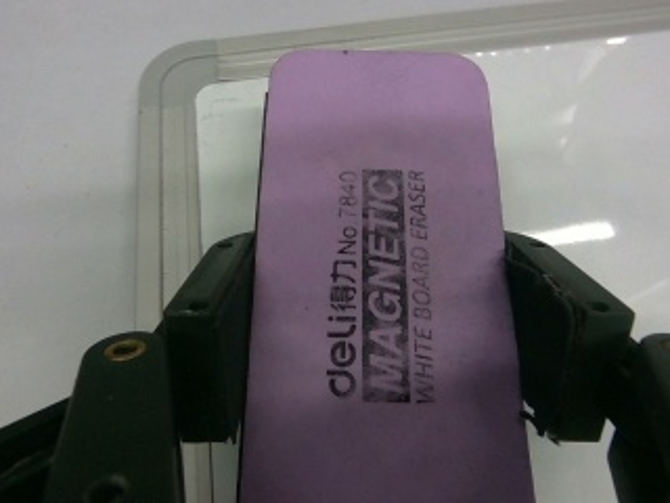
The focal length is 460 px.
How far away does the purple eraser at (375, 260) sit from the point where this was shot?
0.084 m.
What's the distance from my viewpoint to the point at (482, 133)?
0.093 m.
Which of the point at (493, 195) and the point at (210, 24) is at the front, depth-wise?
The point at (493, 195).
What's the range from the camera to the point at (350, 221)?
0.086 m.
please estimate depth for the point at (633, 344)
0.066 m.
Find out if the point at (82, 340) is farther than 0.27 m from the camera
No.
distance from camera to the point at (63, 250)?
0.134 m.
